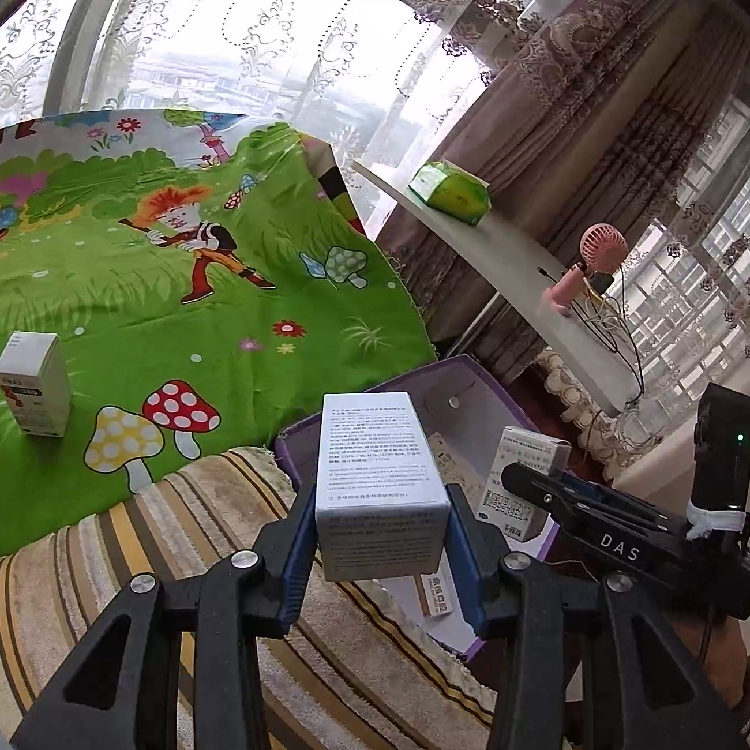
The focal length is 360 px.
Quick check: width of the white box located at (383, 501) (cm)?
4.0 cm.
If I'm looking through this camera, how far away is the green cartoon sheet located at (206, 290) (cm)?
33.5 cm.
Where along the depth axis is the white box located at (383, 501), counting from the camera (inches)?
4.0 in.
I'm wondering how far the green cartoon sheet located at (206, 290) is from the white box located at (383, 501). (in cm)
32.9 cm.
